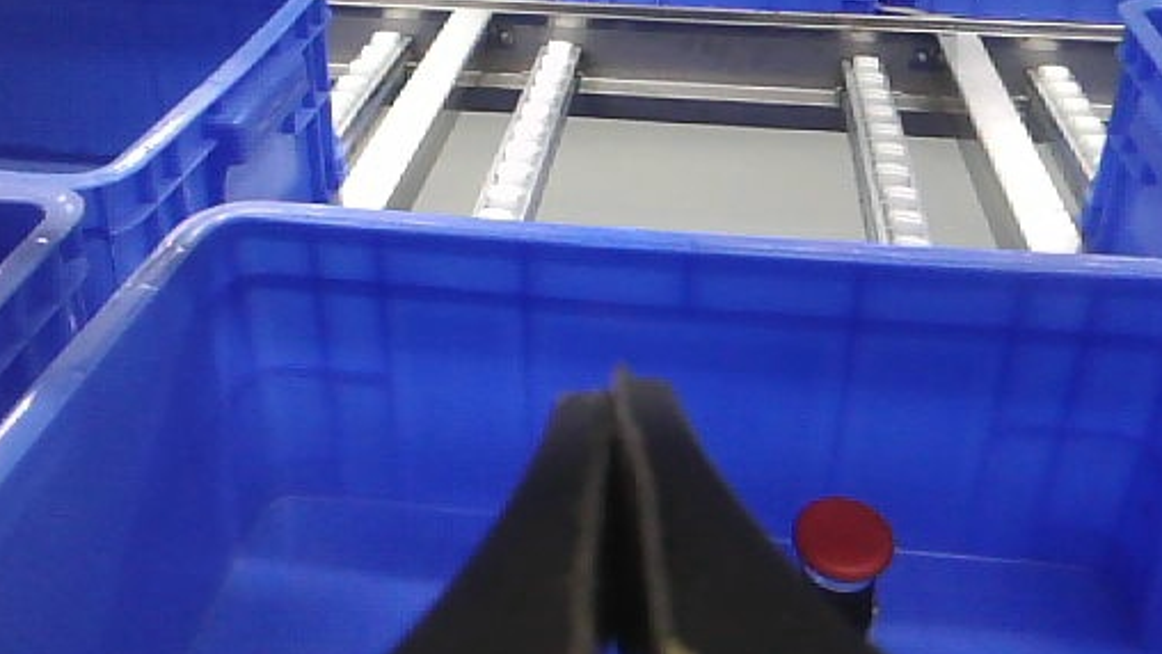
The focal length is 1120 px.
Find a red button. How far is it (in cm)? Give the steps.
Position in the image: (840, 533)
Endpoints: (794, 539), (893, 539)
Apparent size = 893 - 794 = 99 px
Real size ≈ 3.8 cm
Distance from the camera = focal length * real size / apparent size = 1120 * 3.8 / 99 = 43.0 cm
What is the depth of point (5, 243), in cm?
50.3
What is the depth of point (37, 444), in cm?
36.2
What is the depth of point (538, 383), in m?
0.51
